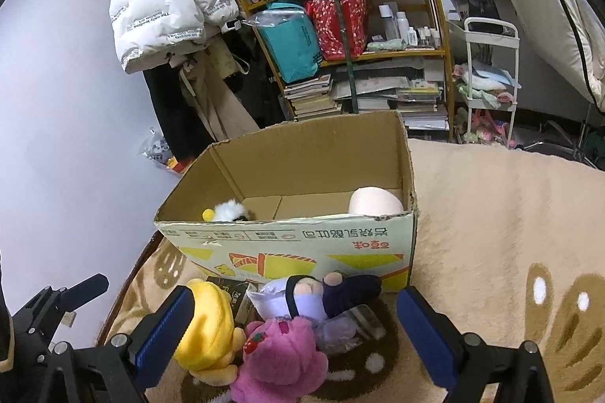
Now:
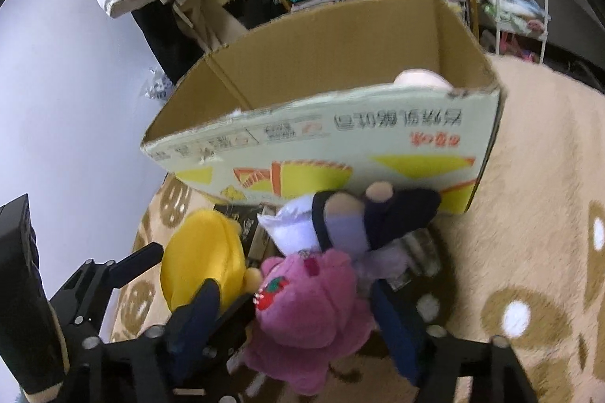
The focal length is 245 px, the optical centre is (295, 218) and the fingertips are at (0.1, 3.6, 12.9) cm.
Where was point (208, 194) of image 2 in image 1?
[204, 267]
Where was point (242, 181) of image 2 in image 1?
[234, 262]
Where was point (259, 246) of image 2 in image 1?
[243, 313]
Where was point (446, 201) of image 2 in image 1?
[386, 283]
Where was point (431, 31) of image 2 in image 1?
[391, 144]
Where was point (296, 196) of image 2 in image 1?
[275, 278]
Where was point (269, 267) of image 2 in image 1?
[252, 328]
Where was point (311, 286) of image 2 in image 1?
[283, 340]
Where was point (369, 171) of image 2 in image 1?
[327, 264]
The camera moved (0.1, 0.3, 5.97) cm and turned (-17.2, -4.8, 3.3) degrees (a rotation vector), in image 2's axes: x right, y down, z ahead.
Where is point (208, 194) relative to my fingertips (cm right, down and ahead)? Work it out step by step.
In image 1: (204, 267)
Lens distortion: too large to triangulate
Depth by eye ≈ 23.1 cm
Right of the camera ≈ -8.6 cm
Down from the camera ≈ -2.4 cm
From the fingertips = (right, down, depth) − fingertips = (-8.6, -2.4, 23.1) − (0.1, 3.6, 12.9) = (-8.7, -6.0, 10.2) cm
Would closing now pinch that exact spot? no
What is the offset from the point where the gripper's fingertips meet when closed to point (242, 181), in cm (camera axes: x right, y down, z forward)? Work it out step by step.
In image 1: (234, 262)
Lens distortion: small
With the camera's turn undone = (234, 262) rotated by (17.2, 4.8, -3.3) degrees = (256, 190)
Parallax in x = 256 − 242 = 14 px
Pixels from centre = 256 − 295 = -39 px
Depth = (focal length × move right − pixels from centre × move ahead) / parallax = (245 × 0.1 − (-39) × 5.97) / 14 = (24.5 − (-232.83)) / 14 = 257.33 / 14 = 18.4 cm
Right of the camera ≈ -4.1 cm
Down from the camera ≈ -2.9 cm
From the fingertips = (right, down, depth) − fingertips = (-4.1, -2.9, 18.4) − (0.1, 3.6, 12.9) = (-4.2, -6.5, 5.5) cm
Would closing now pinch that exact spot? no
